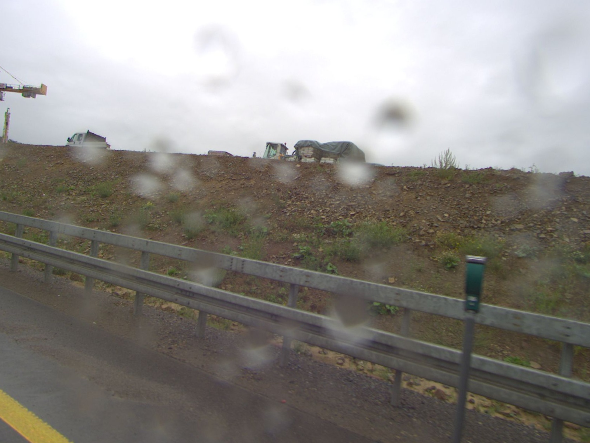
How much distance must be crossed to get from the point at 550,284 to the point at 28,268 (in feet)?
35.3

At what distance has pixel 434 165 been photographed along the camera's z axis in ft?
43.4

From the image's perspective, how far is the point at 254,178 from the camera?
15506 mm

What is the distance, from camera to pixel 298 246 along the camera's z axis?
33.2 feet

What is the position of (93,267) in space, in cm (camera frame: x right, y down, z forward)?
(-323, 71, 566)

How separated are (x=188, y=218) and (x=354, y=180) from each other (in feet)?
20.4

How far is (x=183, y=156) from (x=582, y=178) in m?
17.3

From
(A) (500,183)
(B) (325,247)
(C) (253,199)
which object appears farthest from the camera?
(C) (253,199)

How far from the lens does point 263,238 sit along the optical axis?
9.86 m

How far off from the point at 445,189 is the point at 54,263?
10941mm

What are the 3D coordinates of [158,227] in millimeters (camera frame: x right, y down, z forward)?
(-4761, 193, 12447)

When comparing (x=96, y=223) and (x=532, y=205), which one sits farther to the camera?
(x=96, y=223)

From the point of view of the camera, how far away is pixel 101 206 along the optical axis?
15.0 meters

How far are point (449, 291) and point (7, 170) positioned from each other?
26.0 meters

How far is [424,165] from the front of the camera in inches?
573

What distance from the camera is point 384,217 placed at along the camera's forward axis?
1113cm

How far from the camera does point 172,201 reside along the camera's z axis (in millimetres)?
14802

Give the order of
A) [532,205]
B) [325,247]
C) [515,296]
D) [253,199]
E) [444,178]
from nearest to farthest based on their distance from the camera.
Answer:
[515,296]
[325,247]
[532,205]
[444,178]
[253,199]

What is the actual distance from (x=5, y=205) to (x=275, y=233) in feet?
45.8

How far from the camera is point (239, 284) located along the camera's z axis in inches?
335

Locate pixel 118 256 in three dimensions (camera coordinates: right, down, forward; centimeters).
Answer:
(-510, 97, 1022)

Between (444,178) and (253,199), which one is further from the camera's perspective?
(253,199)

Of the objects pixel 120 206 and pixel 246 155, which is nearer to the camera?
pixel 120 206
